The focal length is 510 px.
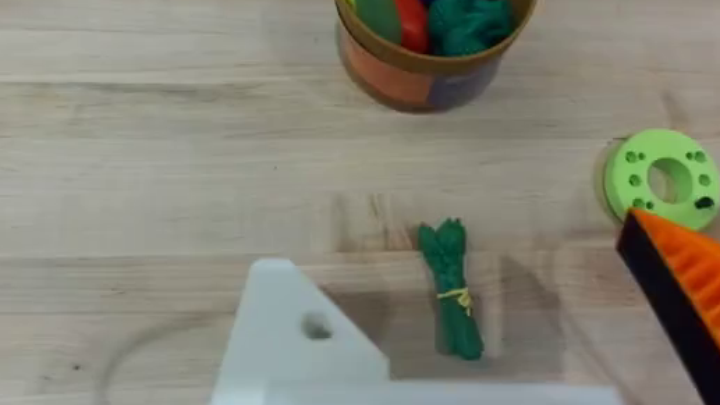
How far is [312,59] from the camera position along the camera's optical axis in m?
0.42

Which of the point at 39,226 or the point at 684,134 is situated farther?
the point at 684,134

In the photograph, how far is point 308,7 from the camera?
43.4 centimetres

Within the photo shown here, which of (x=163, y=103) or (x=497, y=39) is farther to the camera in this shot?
(x=163, y=103)

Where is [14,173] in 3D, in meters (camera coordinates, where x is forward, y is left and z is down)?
(0.389, 0.255, -0.022)

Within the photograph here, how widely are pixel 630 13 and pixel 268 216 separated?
0.37m

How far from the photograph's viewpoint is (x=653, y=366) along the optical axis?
0.37 metres

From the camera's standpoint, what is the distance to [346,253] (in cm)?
38.1

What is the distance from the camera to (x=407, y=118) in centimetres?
41.1

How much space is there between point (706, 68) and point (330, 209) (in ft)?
1.16

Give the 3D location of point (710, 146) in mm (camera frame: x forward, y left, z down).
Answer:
(413, -296, -47)

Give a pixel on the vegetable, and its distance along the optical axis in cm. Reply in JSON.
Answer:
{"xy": [449, 290], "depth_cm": 35.8}

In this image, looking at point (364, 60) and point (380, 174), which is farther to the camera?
point (380, 174)

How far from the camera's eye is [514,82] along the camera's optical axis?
423mm

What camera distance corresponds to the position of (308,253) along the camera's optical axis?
38.0 centimetres

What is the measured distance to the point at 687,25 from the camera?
1.455 ft

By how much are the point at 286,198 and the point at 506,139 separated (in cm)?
18.3

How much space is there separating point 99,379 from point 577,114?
0.41 meters
